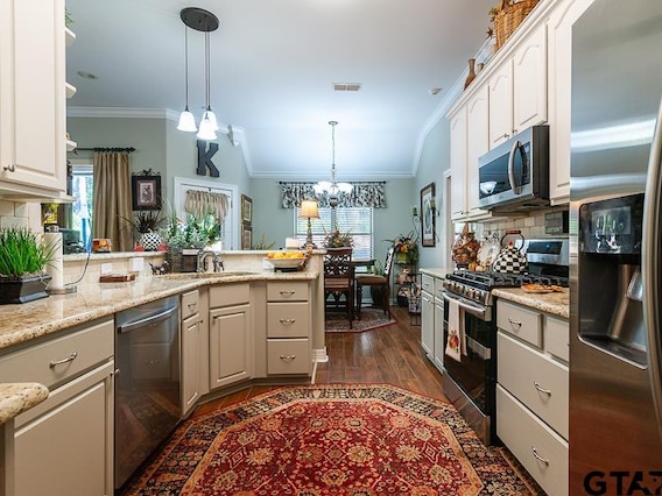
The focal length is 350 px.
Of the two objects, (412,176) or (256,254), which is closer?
(256,254)

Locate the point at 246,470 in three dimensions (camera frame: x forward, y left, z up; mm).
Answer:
(1776, 417, -1109)

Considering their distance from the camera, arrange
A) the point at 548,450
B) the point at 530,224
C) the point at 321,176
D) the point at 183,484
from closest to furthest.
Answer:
the point at 548,450, the point at 183,484, the point at 530,224, the point at 321,176

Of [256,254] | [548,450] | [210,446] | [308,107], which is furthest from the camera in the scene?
[308,107]

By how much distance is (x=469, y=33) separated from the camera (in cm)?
292

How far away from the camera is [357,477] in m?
1.71

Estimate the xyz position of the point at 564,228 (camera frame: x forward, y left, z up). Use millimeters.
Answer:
(2153, -1454, 120)

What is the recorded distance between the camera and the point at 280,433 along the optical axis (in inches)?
82.8

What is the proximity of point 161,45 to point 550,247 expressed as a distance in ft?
11.8

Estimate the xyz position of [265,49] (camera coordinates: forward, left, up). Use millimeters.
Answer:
(3254, 596, 1814)

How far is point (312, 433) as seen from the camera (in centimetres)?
210

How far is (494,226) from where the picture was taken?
316 centimetres

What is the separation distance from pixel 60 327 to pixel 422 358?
118 inches

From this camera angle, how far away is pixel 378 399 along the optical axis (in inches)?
99.6

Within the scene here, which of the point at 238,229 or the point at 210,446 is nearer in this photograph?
the point at 210,446

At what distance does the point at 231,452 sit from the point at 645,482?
179cm

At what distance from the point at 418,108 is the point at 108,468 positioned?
474 centimetres

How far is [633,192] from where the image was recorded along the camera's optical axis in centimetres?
81

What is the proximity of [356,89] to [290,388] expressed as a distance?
3279 mm

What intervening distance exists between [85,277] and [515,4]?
3224 mm

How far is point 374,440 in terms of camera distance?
2.01 m

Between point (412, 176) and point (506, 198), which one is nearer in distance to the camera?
point (506, 198)

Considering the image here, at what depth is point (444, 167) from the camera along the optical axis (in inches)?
184
